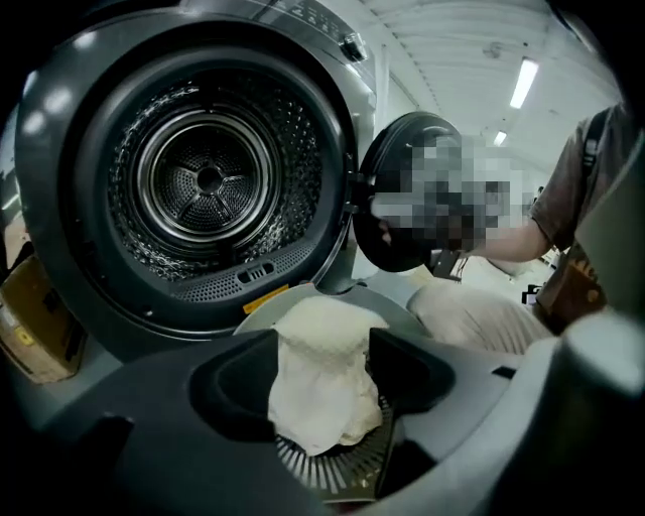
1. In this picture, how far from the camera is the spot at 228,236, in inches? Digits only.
23.0
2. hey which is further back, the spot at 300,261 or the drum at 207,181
drum at 207,181
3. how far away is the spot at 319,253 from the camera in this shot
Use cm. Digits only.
35.7
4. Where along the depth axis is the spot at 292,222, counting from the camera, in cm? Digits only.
58.9
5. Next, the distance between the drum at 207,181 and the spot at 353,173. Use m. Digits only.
0.533
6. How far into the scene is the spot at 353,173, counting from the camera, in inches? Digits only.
11.4
